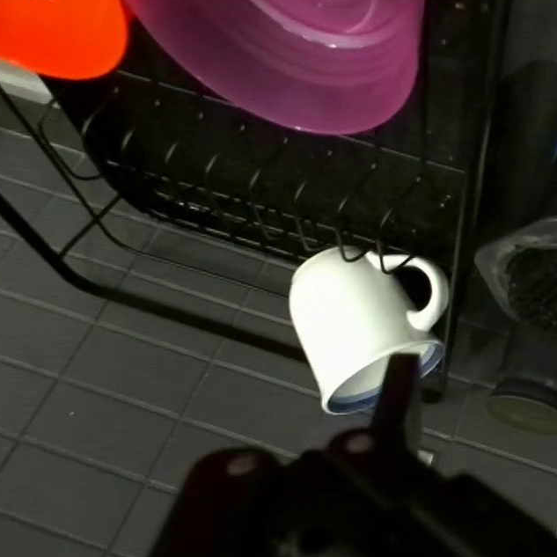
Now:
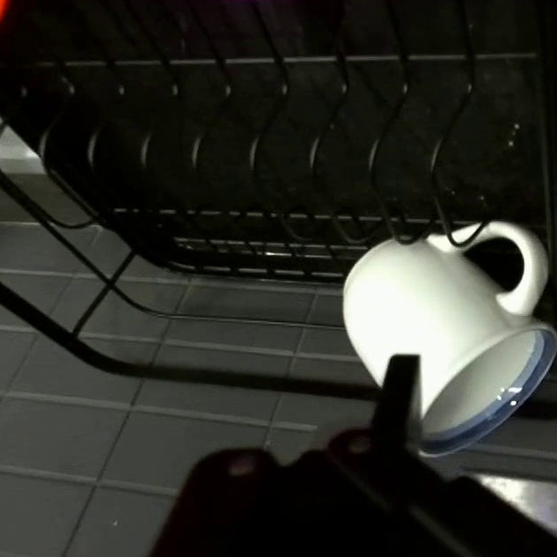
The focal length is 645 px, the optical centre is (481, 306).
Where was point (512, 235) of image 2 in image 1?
[428, 271]
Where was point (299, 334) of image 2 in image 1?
[246, 293]
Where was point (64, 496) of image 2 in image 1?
[29, 383]
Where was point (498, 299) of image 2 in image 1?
[408, 316]
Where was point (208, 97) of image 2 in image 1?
[224, 122]
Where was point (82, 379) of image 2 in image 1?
[53, 288]
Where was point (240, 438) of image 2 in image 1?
[185, 367]
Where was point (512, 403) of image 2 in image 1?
hidden
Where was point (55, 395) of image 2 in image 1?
[28, 297]
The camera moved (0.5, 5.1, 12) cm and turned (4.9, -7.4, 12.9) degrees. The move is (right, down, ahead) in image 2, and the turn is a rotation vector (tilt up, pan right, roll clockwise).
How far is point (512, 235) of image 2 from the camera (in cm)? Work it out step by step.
Same point in image 1: (428, 271)
Lens distortion: small
Without the rotation = (428, 271) rotated by (-4.9, 7.4, -12.9) degrees = (511, 329)
Disparity in y = 329 - 235 = 94 px
Pixels from centre = 329 - 306 = 23 px
Depth = (focal length · move down - pixels from centre · move ahead) / disparity = (645 · 5.1 - 23 · 12) / 94 = (3289.5 - 276) / 94 = 3013.5 / 94 = 32.1 cm
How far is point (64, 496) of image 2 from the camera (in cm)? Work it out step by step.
Same point in image 1: (29, 383)
Lens distortion: small
Without the rotation = (29, 383) rotated by (-4.9, 7.4, -12.9) degrees = (168, 517)
Disparity in x = 168 - 64 = 104 px
Pixels from centre = 168 - 481 = -313 px
Depth = (focal length · move right - pixels from centre · move ahead) / disparity = (645 · 0.5 - (-313) · 12) / 104 = (322.5 - (-3756)) / 104 = 4078.5 / 104 = 39.2 cm
